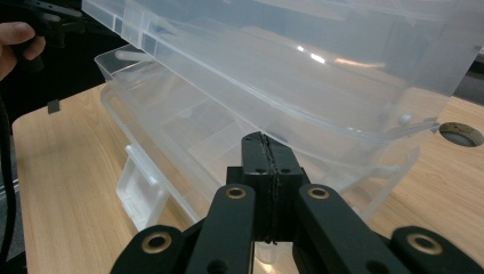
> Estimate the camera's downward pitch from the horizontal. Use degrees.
about 44 degrees
